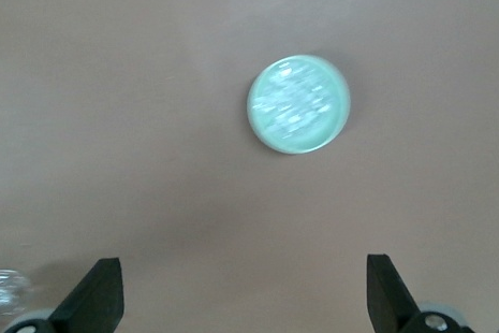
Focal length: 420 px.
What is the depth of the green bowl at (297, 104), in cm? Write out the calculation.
True span ~ 14.6 cm
Opposite edges: (252, 127), (345, 80)
Span in pixels = sqrt((345 - 252)**2 + (127 - 80)**2) = 104 px
Depth = focal length * true span / span in pixels = 420 * 14.6 / 104 = 59.0 cm
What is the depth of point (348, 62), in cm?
62.5
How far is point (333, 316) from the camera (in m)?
0.67
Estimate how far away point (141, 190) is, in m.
0.62
